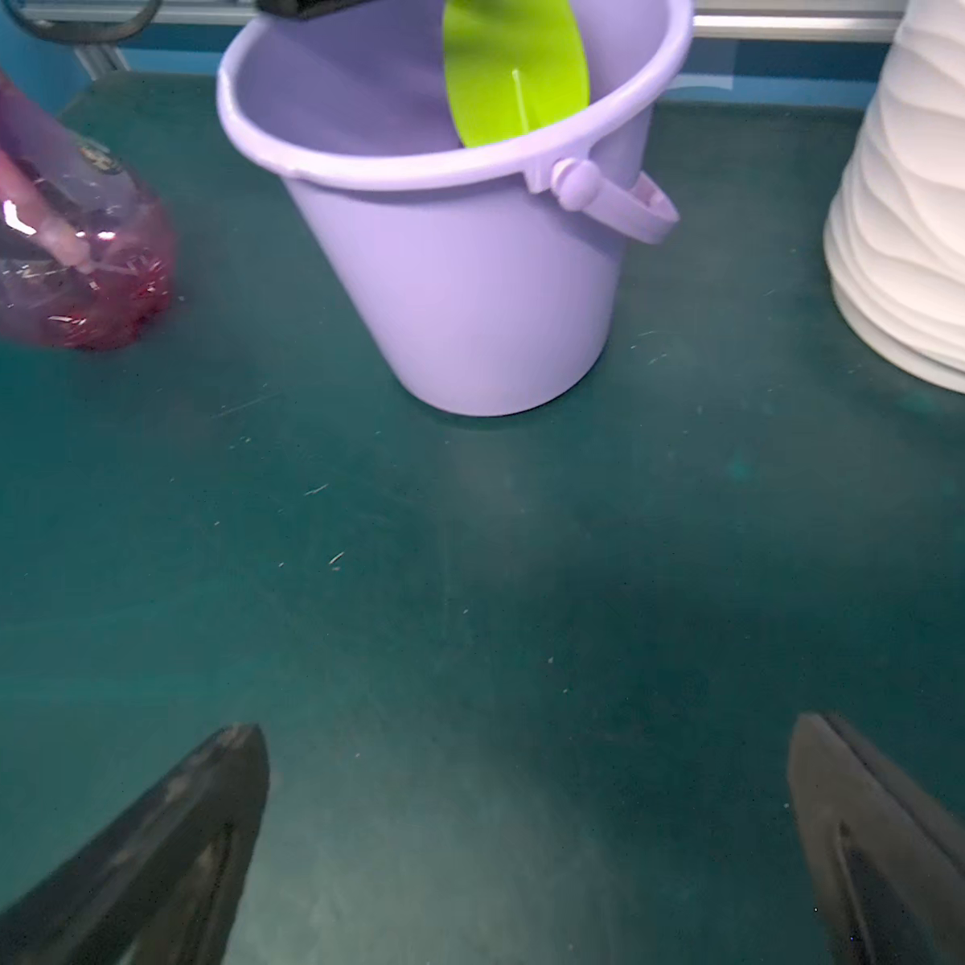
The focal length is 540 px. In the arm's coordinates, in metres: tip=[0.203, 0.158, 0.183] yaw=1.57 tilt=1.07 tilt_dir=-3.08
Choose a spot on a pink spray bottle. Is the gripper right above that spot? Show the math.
Pink spray bottle: pixel (6, 210)
Going straight down, the gripper lands at: (560, 823)
Gap right in the image ~ -0.317 m
Gap up in the image ~ 0.289 m
Image right, in the arm's axes = (cos(yaw), sin(yaw)) = (cos(1.57), sin(1.57)) = (0.001, 1.000)
Image up, in the arm's axes = (-sin(yaw), cos(yaw)) = (-1.000, 0.001)
Move = gap right * image right + gap up * image up = -0.317 * (0.001, 1.000) + 0.289 * (-1.000, 0.001) = (-0.289, -0.317) m
Goal = tip + move = (0.203, 0.158) + (-0.289, -0.317) = (-0.086, -0.159) m
Length of the move = sqrt((-0.289)**2 + (-0.317)**2) = 0.429 m
Lined up (within 0.02 m)? 0.429 >= 0.02, so no
